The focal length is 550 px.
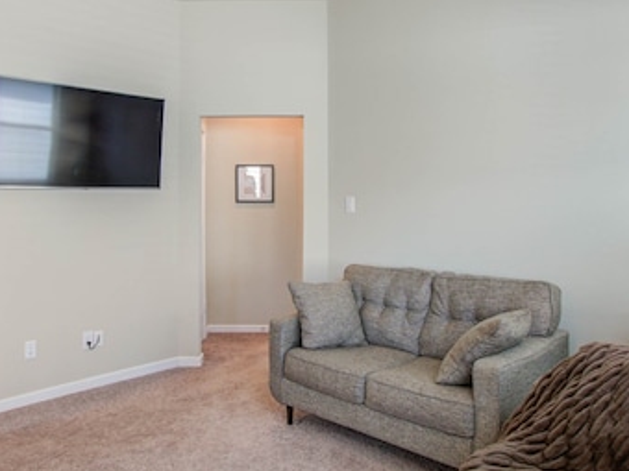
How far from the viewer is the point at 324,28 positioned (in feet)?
13.6

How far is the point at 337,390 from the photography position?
9.58ft

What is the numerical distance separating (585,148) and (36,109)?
3197 mm

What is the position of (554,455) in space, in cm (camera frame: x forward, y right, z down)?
(178, 71, 66)

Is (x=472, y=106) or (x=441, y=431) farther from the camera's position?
(x=472, y=106)

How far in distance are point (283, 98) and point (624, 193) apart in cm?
236

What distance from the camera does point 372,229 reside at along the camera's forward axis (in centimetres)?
394

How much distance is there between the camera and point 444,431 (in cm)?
257

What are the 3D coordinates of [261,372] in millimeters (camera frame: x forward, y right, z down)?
(4221, -420, 1037)

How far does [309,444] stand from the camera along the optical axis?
301cm

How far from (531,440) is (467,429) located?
674 mm

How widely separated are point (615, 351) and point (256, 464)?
169 centimetres

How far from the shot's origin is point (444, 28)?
11.6 ft

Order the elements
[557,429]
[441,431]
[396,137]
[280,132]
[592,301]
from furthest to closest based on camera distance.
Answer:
[280,132] > [396,137] > [592,301] > [441,431] > [557,429]

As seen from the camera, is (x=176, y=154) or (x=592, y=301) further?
(x=176, y=154)

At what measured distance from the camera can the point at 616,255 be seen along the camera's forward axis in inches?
117

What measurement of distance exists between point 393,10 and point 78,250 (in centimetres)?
272

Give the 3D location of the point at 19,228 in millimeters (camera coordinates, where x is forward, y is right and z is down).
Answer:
(3317, -1880, -47)

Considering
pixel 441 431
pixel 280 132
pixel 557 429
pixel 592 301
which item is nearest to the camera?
pixel 557 429

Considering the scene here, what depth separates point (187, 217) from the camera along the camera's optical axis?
4236 mm

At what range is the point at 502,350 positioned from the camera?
2.64m

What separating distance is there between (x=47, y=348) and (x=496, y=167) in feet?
10.1

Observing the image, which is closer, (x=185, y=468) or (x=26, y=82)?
(x=185, y=468)
